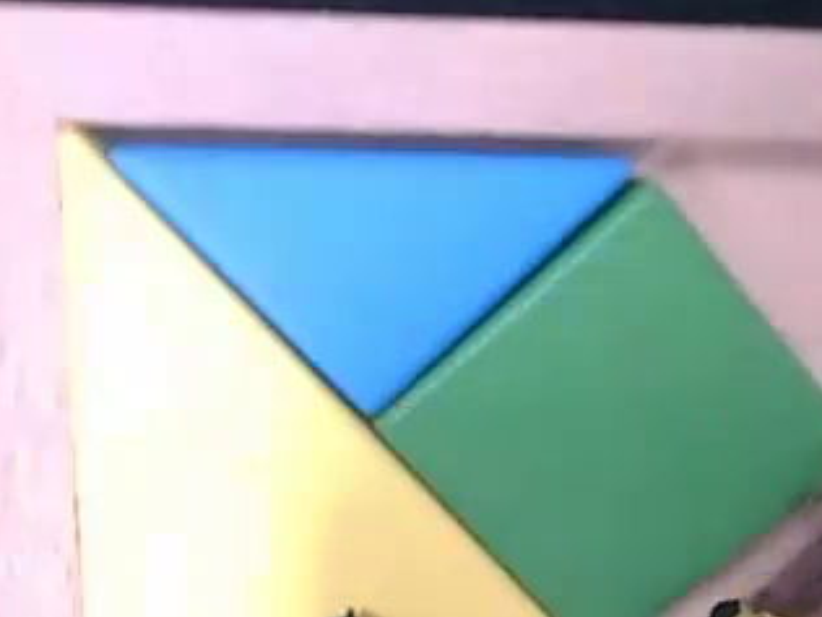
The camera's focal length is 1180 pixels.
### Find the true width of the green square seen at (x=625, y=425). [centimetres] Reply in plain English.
The breadth of the green square seen at (x=625, y=425) is about 3.5 centimetres.

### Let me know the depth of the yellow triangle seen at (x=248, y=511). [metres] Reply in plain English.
From where the picture was taken, the yellow triangle seen at (x=248, y=511) is about 0.120 metres away.

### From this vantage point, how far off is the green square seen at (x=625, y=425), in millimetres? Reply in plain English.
From the viewpoint of this photo, the green square seen at (x=625, y=425) is 117 millimetres away.

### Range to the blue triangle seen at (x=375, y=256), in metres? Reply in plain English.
The z-distance from the camera to the blue triangle seen at (x=375, y=256) is 0.112 metres.

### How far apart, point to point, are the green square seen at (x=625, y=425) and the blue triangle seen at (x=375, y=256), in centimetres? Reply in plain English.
distance from the green square seen at (x=625, y=425) to the blue triangle seen at (x=375, y=256) is roughly 3.0 centimetres

